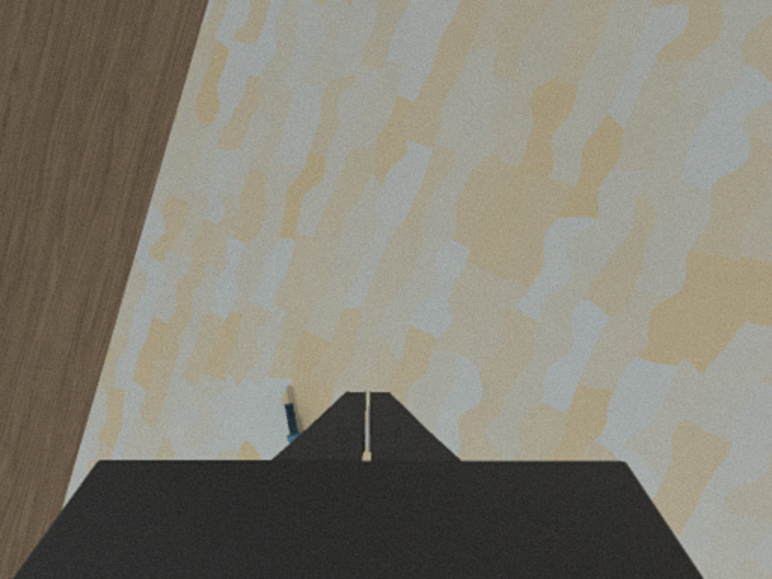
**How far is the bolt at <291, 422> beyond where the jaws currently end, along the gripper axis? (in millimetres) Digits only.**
191

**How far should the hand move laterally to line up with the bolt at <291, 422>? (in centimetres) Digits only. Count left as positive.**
6.6

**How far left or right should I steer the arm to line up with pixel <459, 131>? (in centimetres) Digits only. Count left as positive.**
-6.4

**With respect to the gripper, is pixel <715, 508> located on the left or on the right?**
right

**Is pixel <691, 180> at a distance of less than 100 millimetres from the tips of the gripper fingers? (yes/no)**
no

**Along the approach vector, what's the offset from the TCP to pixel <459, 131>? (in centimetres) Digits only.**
22.4

